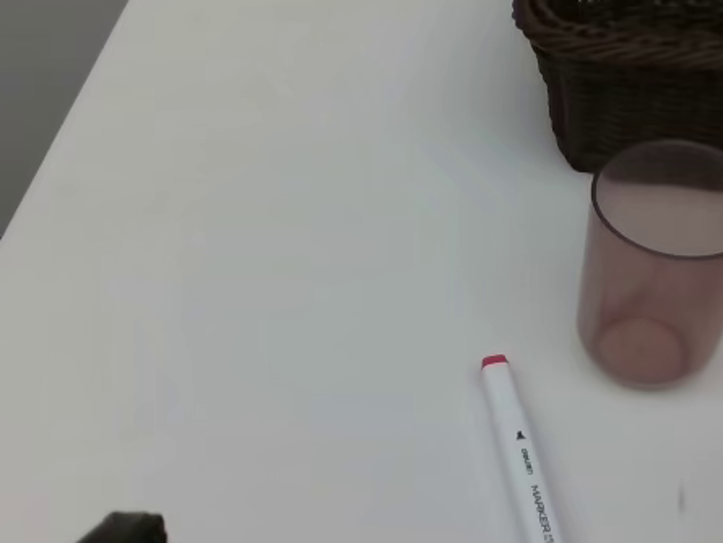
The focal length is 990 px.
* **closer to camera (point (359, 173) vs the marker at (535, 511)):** The marker at (535, 511)
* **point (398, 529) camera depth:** 37cm
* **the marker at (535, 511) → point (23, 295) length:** 25cm
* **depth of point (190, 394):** 41cm
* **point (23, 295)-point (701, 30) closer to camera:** Point (23, 295)
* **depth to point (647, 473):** 37cm
